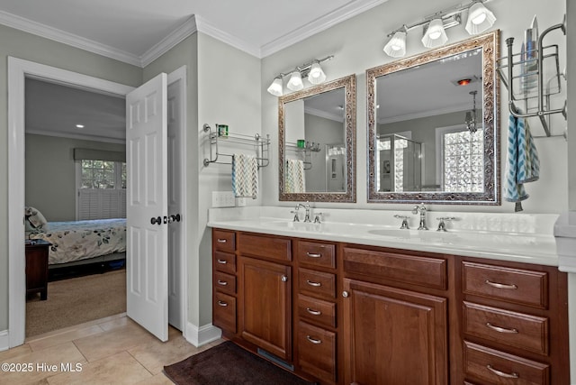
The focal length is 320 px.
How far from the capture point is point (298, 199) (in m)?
2.62

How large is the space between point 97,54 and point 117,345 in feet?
7.76

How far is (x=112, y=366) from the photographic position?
2098 mm

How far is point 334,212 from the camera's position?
7.69 feet

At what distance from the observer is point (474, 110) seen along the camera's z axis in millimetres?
1763

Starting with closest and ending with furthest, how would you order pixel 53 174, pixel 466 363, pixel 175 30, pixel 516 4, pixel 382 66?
pixel 466 363
pixel 516 4
pixel 382 66
pixel 175 30
pixel 53 174

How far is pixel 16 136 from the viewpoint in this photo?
7.72 ft

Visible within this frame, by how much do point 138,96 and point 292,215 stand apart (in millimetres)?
1604

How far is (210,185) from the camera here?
248 centimetres

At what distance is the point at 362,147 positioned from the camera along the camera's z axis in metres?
2.22

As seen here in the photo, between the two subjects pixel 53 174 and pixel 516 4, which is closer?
pixel 516 4

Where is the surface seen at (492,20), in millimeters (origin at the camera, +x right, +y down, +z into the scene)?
(1040, -873, 1645)

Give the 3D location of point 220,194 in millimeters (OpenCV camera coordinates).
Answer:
(-534, 14, 2543)

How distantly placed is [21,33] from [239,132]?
1.73 metres

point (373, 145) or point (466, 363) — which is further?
point (373, 145)

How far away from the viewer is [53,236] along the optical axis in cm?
432

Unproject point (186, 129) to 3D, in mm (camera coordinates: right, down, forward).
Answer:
(-786, -489, 2514)

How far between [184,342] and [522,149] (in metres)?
2.45

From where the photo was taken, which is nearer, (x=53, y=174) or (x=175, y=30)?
(x=175, y=30)

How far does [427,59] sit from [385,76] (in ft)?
0.87

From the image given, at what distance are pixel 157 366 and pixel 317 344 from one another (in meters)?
1.10

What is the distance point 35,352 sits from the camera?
2.29m

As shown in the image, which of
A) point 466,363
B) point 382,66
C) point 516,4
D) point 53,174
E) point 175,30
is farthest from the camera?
point 53,174
